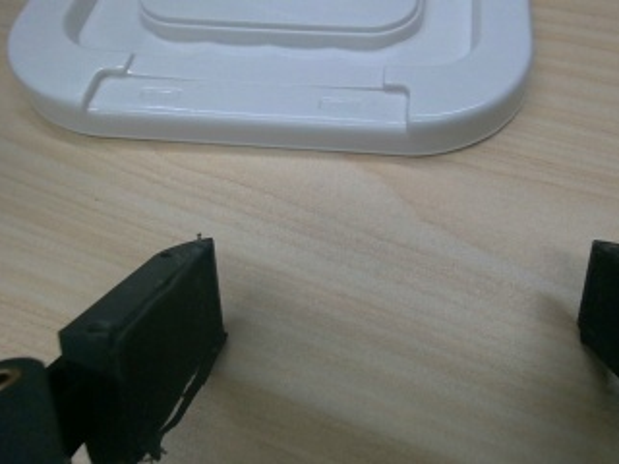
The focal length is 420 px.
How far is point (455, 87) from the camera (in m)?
0.12
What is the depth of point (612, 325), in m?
0.08
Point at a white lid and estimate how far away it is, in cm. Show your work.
Pixel: (271, 87)
Endpoints: (18, 78), (525, 78)
Span in the image = 525 - 18 = 507 px
True span ~ 14.9 cm
Depth = focal length * true span / span in the image = 420 * 14.9 / 507 = 12.3 cm
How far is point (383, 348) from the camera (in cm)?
9.8
